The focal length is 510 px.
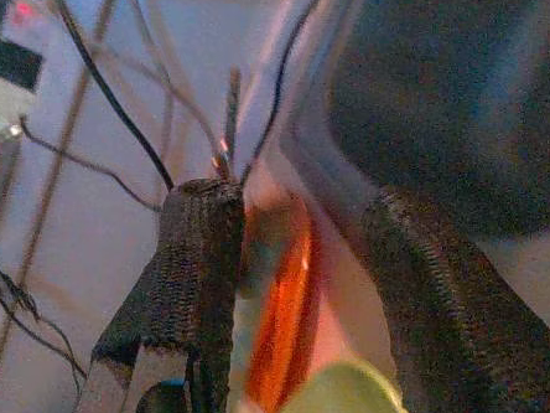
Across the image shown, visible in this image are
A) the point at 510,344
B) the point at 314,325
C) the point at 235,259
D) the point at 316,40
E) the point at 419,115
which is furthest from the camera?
the point at 316,40

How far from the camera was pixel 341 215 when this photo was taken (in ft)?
0.998

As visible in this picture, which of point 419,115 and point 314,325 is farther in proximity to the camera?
point 419,115

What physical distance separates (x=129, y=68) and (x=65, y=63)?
0.201 feet

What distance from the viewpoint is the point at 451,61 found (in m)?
0.431

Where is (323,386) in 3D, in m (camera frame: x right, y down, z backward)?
(0.021, 0.077, -0.219)

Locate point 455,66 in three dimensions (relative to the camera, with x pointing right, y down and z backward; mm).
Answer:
(157, -122, -431)

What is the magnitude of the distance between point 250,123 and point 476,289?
0.472 metres

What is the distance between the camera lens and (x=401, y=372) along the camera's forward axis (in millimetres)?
85

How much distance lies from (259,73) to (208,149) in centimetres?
9.7

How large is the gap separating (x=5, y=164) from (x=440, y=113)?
0.411 m

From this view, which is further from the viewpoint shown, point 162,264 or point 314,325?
point 314,325

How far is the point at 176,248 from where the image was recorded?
0.076 meters

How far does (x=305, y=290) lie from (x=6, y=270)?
39.1 centimetres

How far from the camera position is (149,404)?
0.060 m

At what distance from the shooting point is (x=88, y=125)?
500 millimetres

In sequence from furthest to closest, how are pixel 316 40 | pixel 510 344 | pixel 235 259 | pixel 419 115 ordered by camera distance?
pixel 316 40, pixel 419 115, pixel 235 259, pixel 510 344

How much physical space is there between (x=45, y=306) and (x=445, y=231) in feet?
1.922

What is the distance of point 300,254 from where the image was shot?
323 millimetres

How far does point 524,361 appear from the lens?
2.45 inches

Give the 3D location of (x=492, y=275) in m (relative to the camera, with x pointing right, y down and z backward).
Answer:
(0.032, 0.010, -0.074)

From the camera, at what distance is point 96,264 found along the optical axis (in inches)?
22.09
